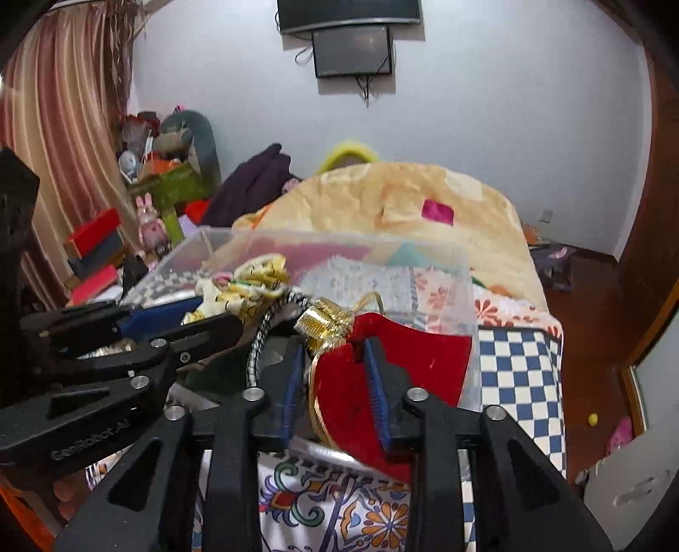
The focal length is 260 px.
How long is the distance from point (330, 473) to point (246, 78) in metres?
1.77

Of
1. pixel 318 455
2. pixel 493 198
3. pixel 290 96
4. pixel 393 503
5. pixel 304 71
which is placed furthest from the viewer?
pixel 290 96

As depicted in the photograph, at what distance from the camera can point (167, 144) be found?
4.300 ft

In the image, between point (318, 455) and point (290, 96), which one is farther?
point (290, 96)

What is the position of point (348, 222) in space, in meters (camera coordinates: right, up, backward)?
(0.042, 0.149, -0.651)

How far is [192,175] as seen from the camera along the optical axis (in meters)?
1.41

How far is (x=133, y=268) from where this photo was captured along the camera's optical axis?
62.9 centimetres

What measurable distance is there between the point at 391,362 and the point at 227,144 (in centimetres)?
180.6

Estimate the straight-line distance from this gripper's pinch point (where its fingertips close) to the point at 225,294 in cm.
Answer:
7.0

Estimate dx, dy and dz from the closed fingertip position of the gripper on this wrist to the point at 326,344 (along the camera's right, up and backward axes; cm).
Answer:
(-0.3, 0.9, 1.4)

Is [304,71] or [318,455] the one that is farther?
[304,71]

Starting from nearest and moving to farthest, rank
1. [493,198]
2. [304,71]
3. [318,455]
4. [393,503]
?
[318,455] → [393,503] → [493,198] → [304,71]

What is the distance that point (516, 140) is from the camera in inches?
40.64

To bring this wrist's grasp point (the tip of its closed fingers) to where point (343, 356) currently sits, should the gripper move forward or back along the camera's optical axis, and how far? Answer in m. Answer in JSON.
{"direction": "back", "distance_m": 0.019}

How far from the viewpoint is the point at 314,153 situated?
1425 millimetres

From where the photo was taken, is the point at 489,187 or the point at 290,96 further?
the point at 290,96

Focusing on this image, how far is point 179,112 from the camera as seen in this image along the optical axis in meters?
1.29

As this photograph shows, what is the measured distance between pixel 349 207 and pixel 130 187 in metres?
1.54

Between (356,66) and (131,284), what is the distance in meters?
1.35

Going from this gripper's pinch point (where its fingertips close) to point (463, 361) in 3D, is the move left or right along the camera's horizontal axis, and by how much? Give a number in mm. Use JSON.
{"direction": "right", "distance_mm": 60}

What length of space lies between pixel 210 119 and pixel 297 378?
6.148ft

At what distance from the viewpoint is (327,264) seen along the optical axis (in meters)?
0.23

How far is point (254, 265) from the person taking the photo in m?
0.16

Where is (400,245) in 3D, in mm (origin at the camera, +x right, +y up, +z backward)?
(54, 28, -200)

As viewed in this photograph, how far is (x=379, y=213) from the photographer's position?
642 millimetres

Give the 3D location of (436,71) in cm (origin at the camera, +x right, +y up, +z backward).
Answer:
(53.9, 107.9, -94.1)

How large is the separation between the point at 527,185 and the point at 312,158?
1.32 meters
